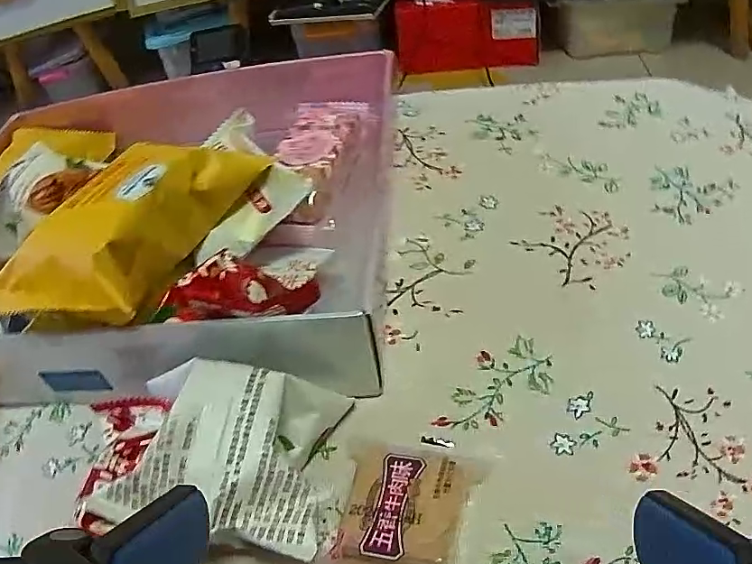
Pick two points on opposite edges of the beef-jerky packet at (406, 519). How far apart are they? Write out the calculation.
Physical span ~ 3.6 cm
Opposite edges: (347, 501), (458, 536)
Span in pixels = sqrt((458 - 347)**2 + (536 - 501)**2) = 116 px
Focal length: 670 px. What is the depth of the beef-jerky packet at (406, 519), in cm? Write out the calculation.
Distance from the camera = focal length * physical span / span in pixels = 670 * 3.6 / 116 = 20.8 cm
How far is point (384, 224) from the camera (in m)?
0.26
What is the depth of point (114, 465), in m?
0.21
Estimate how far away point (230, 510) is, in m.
0.19
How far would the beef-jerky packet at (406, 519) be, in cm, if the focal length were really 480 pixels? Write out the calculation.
Distance from the camera = focal length * physical span / span in pixels = 480 * 3.6 / 116 = 14.9 cm
